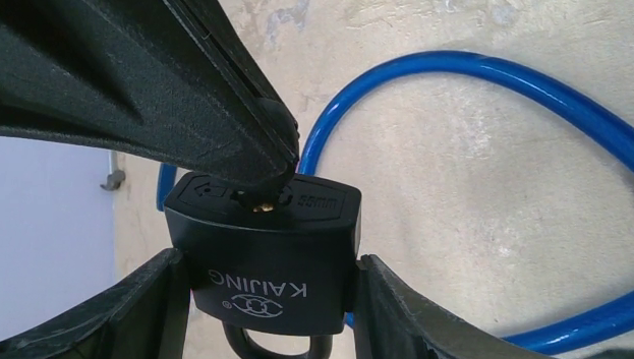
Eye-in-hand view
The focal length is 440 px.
Query: Is point x=131, y=237 more distant from the camera than 1000 mm?
A: Yes
B: No
Result: B
Query: Is point x=405, y=339 more distant from the camera than 30 mm?
A: Yes
B: No
Result: A
Query: Is point x=317, y=24 more distant from the camera than 460 mm?
A: No
B: Yes
Result: A
Query: Is point x=41, y=233 more distant from the camera than 240 mm?
A: Yes
B: No
Result: A
Query: Is point x=300, y=69 more distant from the camera than 430 mm?
A: No
B: Yes
Result: A
Query: Is point x=95, y=51 more distant from the camera than 130 mm?
A: No
B: Yes
Result: A
Query: Please report the distance between the lens and point x=115, y=8.
A: 645 mm
B: 82 mm
C: 324 mm
D: 163 mm
Result: B
